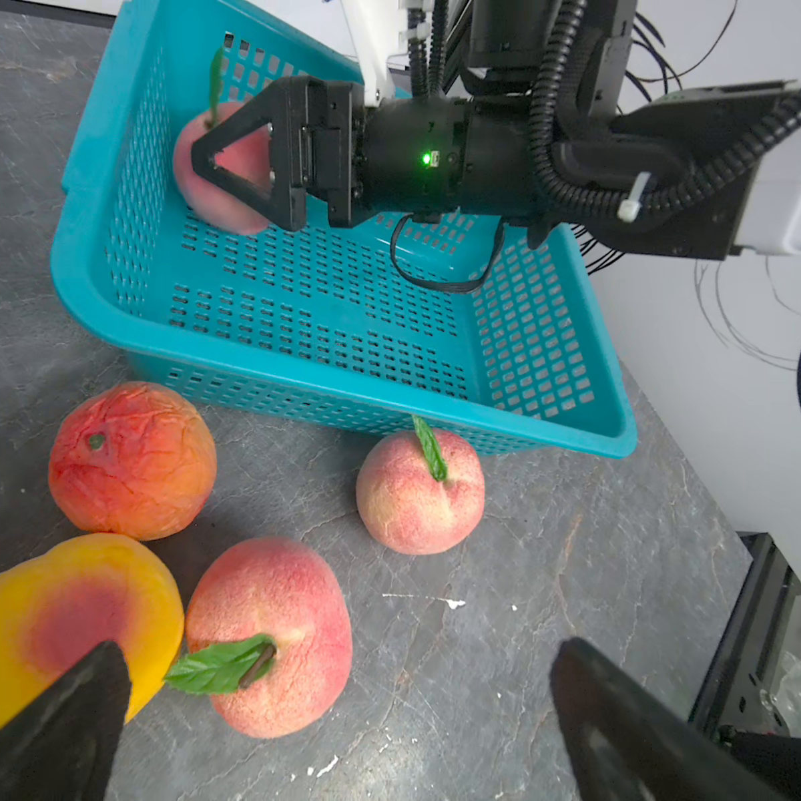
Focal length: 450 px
### If something struck the pink-red peach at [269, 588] on its left as seen in the photo, would the pink-red peach move toward the edge or the middle of the frame?
the middle

### If each half of the frame held a separate inventory, which half's inventory, right or left, would contain the pink-red peach?
left

